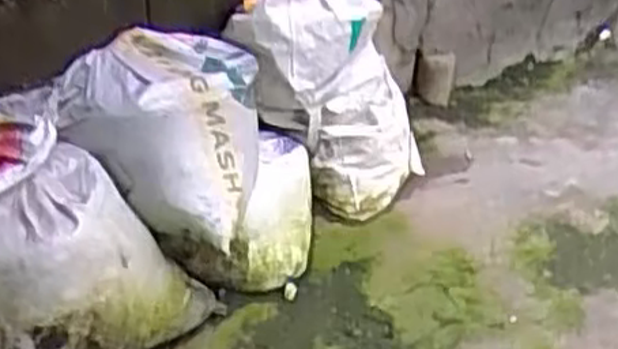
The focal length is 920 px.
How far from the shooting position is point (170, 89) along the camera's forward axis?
1719mm

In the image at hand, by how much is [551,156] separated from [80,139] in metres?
1.360

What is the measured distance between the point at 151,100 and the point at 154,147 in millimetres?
88

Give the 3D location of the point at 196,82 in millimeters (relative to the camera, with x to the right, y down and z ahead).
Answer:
(-207, -169, 1714)

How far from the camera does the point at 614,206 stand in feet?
7.596

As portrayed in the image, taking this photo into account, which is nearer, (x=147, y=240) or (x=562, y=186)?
(x=147, y=240)

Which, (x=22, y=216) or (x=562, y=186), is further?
(x=562, y=186)

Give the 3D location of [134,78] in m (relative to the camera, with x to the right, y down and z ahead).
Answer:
(-0.321, -0.176, 1.708)

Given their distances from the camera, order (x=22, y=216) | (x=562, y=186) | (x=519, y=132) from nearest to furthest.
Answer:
(x=22, y=216) < (x=562, y=186) < (x=519, y=132)

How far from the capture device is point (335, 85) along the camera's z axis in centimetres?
200.4

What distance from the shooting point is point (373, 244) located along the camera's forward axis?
2.025 meters

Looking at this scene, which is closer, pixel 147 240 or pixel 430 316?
pixel 147 240

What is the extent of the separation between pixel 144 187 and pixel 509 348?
0.780 metres

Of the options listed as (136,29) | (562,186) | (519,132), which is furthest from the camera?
(519,132)

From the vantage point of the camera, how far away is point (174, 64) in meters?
1.752

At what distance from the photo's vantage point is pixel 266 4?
6.159 ft

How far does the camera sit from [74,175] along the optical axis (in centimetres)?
166.9

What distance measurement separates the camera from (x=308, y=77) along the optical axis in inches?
79.24

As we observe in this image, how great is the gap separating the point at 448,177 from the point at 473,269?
315mm

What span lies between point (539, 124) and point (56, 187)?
148.6 cm

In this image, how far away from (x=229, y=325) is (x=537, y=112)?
1321 mm

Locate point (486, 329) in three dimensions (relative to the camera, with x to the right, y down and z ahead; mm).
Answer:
(362, 315, 1853)

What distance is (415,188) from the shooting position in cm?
222.7
